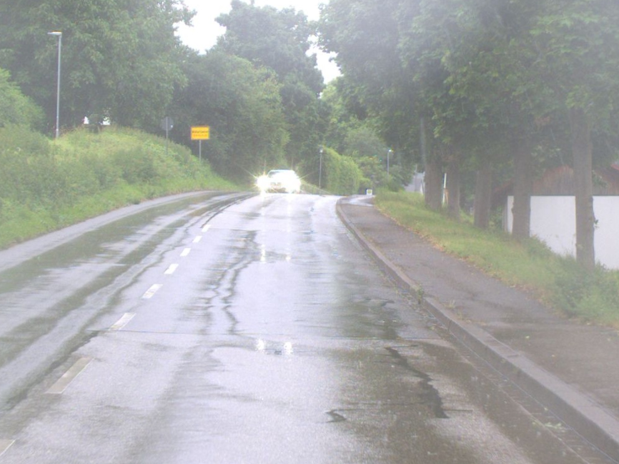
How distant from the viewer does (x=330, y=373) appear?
18.0m

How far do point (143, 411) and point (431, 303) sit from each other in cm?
1366

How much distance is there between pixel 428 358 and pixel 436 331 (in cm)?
371

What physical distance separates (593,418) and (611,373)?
2733 mm

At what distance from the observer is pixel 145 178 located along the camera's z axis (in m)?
77.6

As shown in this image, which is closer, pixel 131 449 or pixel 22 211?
pixel 131 449

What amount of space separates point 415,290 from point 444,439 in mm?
17530

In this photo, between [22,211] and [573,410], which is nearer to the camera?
[573,410]

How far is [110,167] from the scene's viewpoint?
72.0 meters

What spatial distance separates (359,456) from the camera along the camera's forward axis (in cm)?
1260

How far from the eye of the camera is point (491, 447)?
43.5 feet

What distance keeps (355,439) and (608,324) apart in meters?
9.75

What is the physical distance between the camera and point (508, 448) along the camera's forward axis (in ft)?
42.5

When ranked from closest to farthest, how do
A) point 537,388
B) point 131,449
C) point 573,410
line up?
point 131,449, point 573,410, point 537,388

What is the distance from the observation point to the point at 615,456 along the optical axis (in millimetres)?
12385

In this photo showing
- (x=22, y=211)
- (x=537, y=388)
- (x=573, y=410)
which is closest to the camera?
(x=573, y=410)

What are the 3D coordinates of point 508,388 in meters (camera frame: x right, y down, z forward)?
(1.55, 1.21, 16.71)

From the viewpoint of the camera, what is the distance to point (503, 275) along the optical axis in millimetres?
33277

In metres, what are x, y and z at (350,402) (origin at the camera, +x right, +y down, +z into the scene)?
(0.30, 1.24, 15.66)

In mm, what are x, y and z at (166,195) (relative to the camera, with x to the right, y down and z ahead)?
(-5292, -1350, 79034)

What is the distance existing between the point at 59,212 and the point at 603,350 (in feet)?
107

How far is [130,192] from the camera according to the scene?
69.4m
